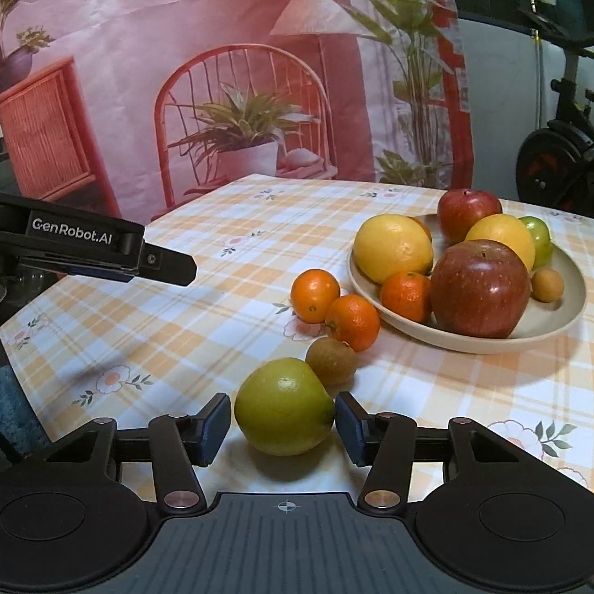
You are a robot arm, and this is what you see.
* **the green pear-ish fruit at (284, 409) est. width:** 3.7 cm.
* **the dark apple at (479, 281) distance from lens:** 15.6 cm.
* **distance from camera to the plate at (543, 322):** 18.7 cm.
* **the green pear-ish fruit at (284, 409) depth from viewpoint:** 12.1 cm.
